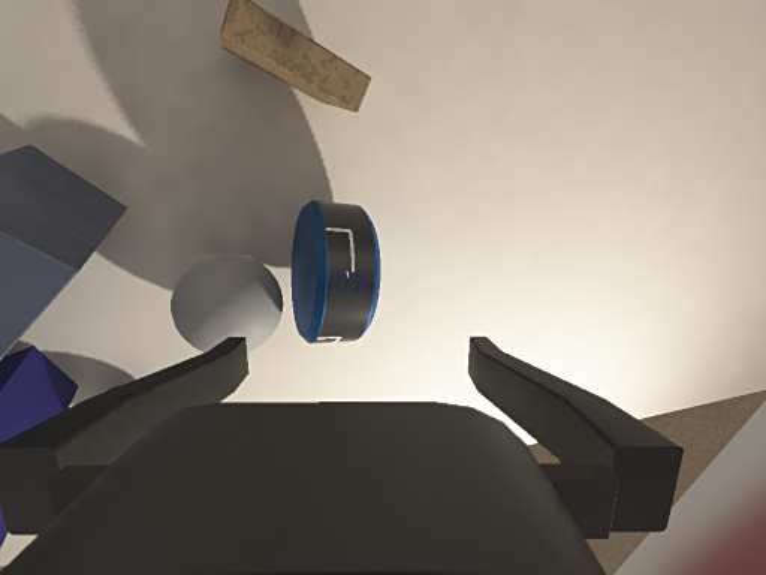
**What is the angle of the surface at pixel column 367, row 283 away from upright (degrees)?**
72

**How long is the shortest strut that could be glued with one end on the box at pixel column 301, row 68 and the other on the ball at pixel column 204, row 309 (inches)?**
3.8

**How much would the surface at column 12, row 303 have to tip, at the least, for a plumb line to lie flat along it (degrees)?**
90

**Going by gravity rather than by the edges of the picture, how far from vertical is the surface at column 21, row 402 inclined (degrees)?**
0

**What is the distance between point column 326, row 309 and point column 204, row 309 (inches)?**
2.6

